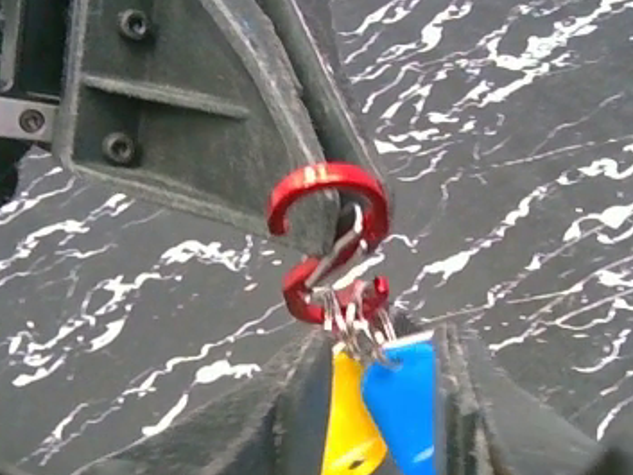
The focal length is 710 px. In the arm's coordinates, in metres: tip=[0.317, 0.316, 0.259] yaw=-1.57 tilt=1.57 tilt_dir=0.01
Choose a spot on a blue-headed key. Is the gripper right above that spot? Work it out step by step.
Blue-headed key: at (402, 404)
Going straight down, the gripper lands at: (398, 380)
Offset right in the image ≈ 0.000 m
Offset up in the image ≈ -0.003 m
Image right, in the arm's axes = (cos(yaw), sin(yaw)) = (cos(-1.57), sin(-1.57)) = (0.001, -1.000)
Image up, in the arm's axes = (-sin(yaw), cos(yaw)) = (1.000, 0.001)
Move = offset right * image right + offset up * image up = 0.000 * (0.001, -1.000) + (-0.003) * (1.000, 0.001) = (-0.003, 0.000) m
New position = tip + move = (0.317, 0.316) + (-0.003, 0.000) = (0.314, 0.316) m
Length of the move = sqrt((-0.003)^2 + 0.000^2) = 0.003 m
Lined up (within 0.02 m)? 0.003 < 0.02, so yes
